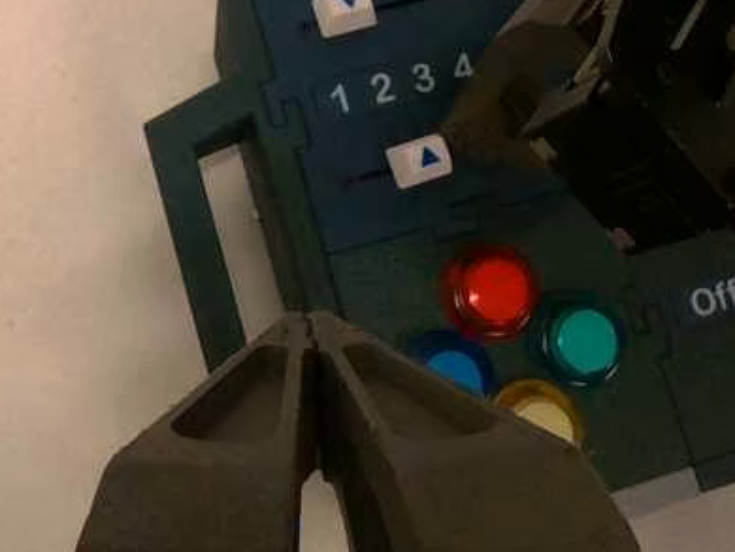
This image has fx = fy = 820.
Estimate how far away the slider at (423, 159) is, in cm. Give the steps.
Physical size ≈ 2.1 cm
Edge pixels: (390, 170), (449, 151)
Apparent size = √((449 - 390)² + (170 - 151)²) = 62 px
Distance = focal length · physical size / apparent size = 820 · 2.1 / 62 = 27.8 cm
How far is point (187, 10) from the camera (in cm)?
36.9
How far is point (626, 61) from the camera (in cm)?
14.6
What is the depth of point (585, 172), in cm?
16.3
